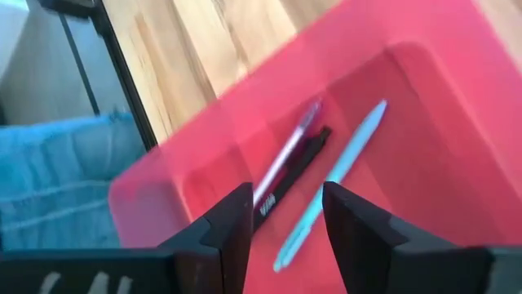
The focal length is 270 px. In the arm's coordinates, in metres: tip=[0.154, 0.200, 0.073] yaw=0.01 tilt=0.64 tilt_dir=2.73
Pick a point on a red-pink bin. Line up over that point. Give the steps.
Red-pink bin: at (424, 122)
Going straight down, the gripper lands at: (348, 166)
Gap right in the picture: about 0.040 m
Gap up in the picture: about 0.029 m
Picture right, in the arm's axes = (cos(yaw), sin(yaw)) = (cos(0.01), sin(0.01)) = (1.000, 0.010)
Picture up, in the arm's axes = (-sin(yaw), cos(yaw)) = (-0.010, 1.000)
Move = gap right * picture right + gap up * picture up = 0.040 * (1.000, 0.010) + 0.029 * (-0.010, 1.000) = (0.040, 0.029) m
New position = tip + move = (0.154, 0.200) + (0.040, 0.029) = (0.194, 0.229) m
Length of the move = sqrt(0.040^2 + 0.029^2) = 0.049 m
Lined up already (within 0.02 m)? 0.049 >= 0.02, so no
